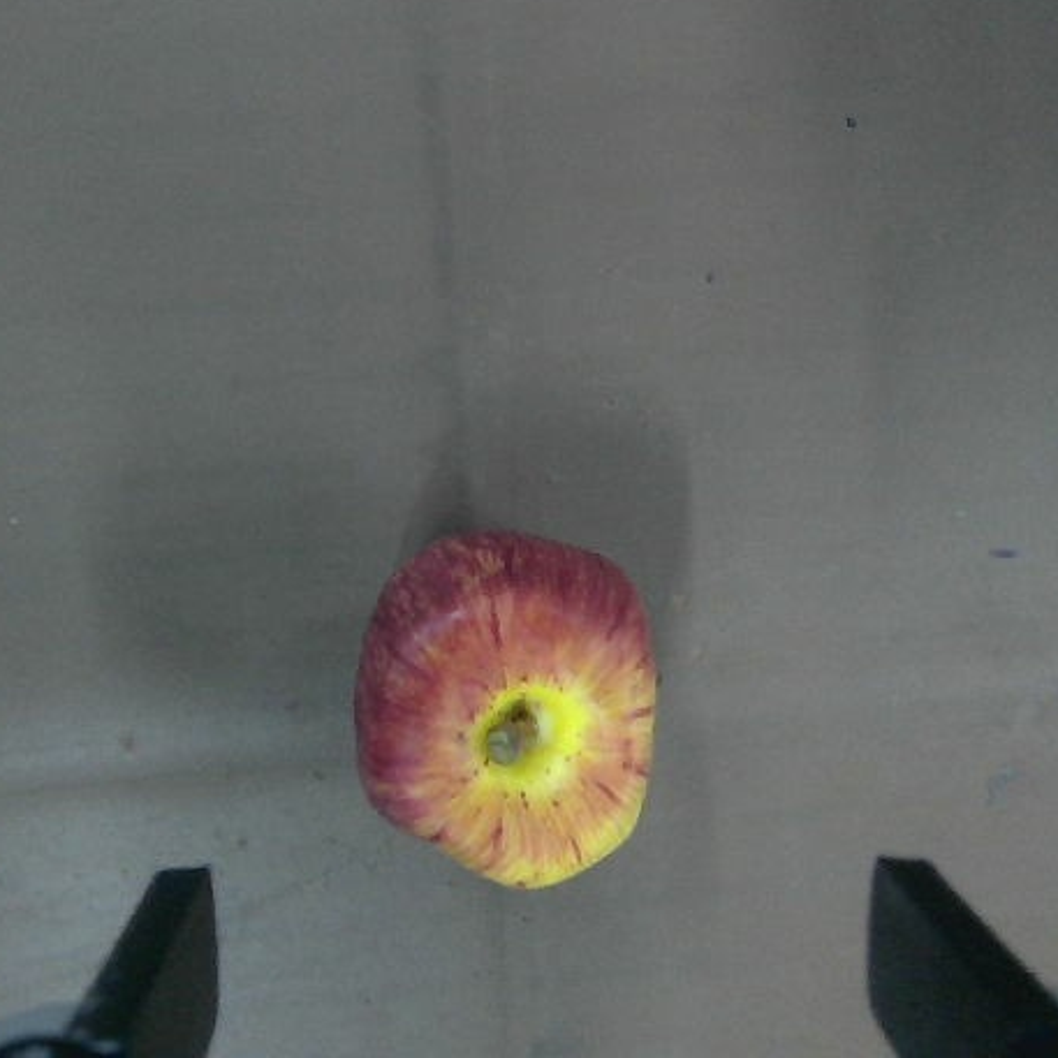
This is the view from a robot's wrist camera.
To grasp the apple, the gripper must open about six centimetres.
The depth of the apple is twenty centimetres.
